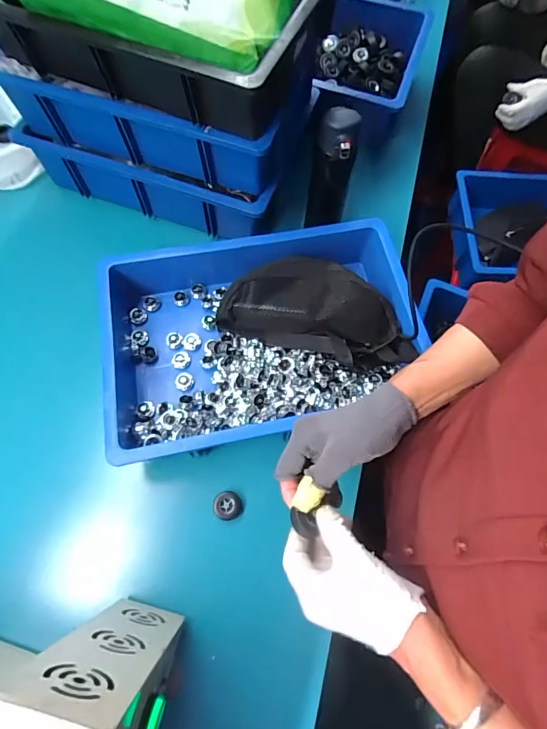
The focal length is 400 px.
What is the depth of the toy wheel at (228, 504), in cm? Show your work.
Endpoints: (228, 490), (228, 521)
Actual span ~ 4.3 cm
Span in pixels = 521 - 490 = 31 px
Distance from the camera = focal length * actual span / span in pixels = 400 * 4.3 / 31 = 55.5 cm
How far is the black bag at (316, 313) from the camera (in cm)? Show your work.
Endpoints: (222, 299), (417, 352)
Actual span ~ 30.7 cm
Span in pixels = sqrt((417 - 222)**2 + (352 - 299)**2) = 202 px
Distance from the camera = focal length * actual span / span in pixels = 400 * 30.7 / 202 = 60.8 cm
